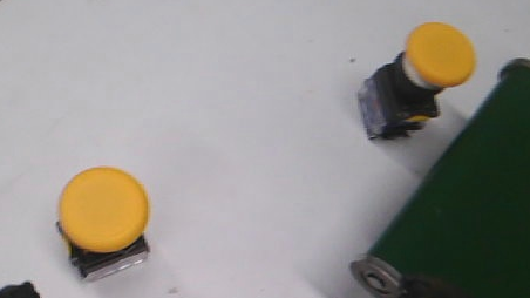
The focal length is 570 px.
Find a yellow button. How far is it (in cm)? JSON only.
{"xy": [104, 209], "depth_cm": 24.1}
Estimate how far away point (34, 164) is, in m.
0.322
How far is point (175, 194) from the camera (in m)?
0.329
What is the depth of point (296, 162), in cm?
34.9
